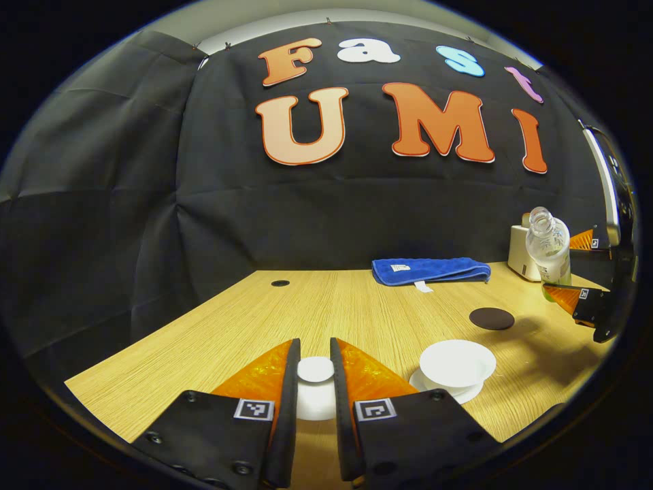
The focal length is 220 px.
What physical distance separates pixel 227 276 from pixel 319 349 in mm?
548

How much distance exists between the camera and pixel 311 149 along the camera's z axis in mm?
624

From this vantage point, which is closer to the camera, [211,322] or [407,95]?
[211,322]

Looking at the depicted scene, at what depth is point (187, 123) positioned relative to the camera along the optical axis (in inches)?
21.64

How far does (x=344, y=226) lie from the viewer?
68.2 cm

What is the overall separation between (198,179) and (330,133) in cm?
47.1

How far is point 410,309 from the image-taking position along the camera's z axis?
41.9cm

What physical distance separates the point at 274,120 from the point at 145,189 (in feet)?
1.59

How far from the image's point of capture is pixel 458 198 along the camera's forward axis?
0.58 m

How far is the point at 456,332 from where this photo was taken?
0.996ft

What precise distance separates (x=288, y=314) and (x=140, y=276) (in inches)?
18.15

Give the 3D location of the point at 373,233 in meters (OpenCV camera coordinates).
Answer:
(0.149, -0.043, 0.674)

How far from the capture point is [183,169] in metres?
0.59

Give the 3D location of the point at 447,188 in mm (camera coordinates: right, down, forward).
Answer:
(379, -201, 585)

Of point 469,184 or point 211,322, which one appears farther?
point 469,184

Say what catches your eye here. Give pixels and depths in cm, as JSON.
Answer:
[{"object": "white teacup lid", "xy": [315, 370], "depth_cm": 9.8}, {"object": "wooden desk", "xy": [203, 340], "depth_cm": 29.5}]

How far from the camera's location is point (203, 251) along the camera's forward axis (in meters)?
0.68

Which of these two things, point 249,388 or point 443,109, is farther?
point 443,109
